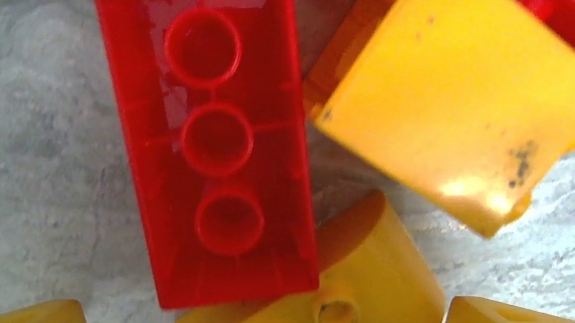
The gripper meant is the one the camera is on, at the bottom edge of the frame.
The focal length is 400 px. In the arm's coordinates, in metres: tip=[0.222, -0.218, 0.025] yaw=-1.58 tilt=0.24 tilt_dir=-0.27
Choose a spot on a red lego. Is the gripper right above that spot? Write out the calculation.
Red lego: pixel (196, 16)
Spot straight below the gripper: (263, 321)
Gap right in the picture: about -0.012 m
Gap up in the picture: about 0.066 m
Picture right, in the arm's axes = (cos(yaw), sin(yaw)) = (cos(-1.58), sin(-1.58)) = (-0.009, -1.000)
Picture up, in the arm's axes = (-sin(yaw), cos(yaw)) = (1.000, -0.009)
Move = gap right * picture right + gap up * picture up = -0.012 * (-0.009, -1.000) + 0.066 * (1.000, -0.009) = (0.066, 0.011) m
Goal = tip + move = (0.222, -0.218) + (0.066, 0.011) = (0.288, -0.207) m
Distance to move = sqrt(0.066^2 + 0.011^2) = 0.067 m
Lined up (within 0.02 m)? 0.067 >= 0.02, so no
